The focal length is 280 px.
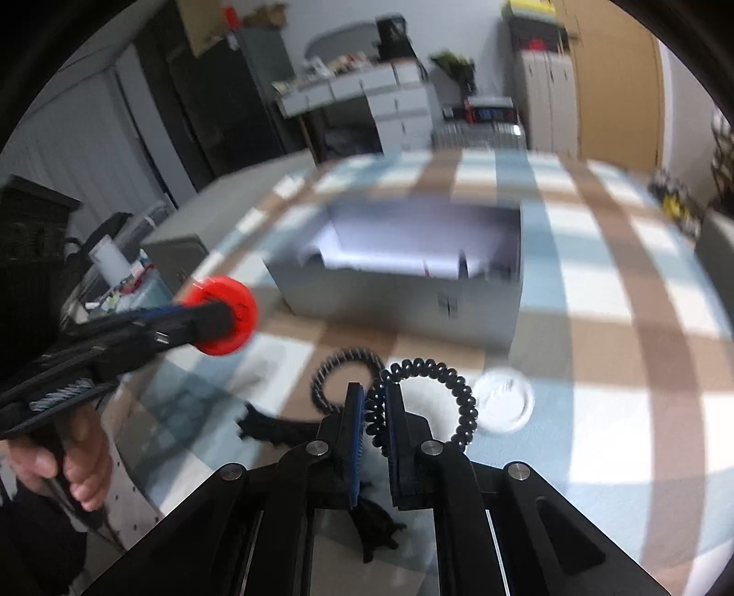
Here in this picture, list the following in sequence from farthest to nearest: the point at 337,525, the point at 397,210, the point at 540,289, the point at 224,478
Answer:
the point at 397,210
the point at 540,289
the point at 337,525
the point at 224,478

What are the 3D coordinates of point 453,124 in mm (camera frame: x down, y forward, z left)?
(-946, 1107, -382)

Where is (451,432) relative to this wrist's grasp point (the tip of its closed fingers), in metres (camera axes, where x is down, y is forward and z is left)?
(0.029, 0.022, -0.043)

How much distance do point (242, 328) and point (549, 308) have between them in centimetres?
21.1

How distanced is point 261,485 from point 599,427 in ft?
0.585

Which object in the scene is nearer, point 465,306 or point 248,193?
point 465,306

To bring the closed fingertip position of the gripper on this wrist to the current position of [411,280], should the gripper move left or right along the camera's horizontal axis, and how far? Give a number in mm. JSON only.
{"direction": "right", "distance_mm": 20}

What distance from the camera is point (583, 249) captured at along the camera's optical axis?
224 mm

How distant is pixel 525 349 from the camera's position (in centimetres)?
17.4

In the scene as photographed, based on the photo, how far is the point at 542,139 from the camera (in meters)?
1.073

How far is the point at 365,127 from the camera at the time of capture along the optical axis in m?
1.663

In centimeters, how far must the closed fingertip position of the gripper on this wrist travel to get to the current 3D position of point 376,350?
7.7

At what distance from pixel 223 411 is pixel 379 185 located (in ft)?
1.291

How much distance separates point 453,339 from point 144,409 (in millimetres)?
312

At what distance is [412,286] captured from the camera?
0.538 feet

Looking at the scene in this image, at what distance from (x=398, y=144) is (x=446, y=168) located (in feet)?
4.274

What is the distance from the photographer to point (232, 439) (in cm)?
17.8

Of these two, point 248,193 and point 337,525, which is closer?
point 337,525

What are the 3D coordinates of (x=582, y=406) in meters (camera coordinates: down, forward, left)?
(0.055, 0.134, -0.129)

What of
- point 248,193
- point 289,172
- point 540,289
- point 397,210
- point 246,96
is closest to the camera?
point 540,289

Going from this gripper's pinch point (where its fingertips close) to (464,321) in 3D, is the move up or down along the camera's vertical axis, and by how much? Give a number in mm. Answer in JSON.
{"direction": "up", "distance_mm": 35}

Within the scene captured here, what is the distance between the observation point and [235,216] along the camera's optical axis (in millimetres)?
449

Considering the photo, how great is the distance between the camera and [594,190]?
29.7 centimetres

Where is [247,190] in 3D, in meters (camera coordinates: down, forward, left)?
(-0.251, 0.475, 0.251)

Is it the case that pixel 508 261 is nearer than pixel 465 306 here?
No

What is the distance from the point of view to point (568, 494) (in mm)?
104

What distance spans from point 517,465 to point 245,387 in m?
0.206
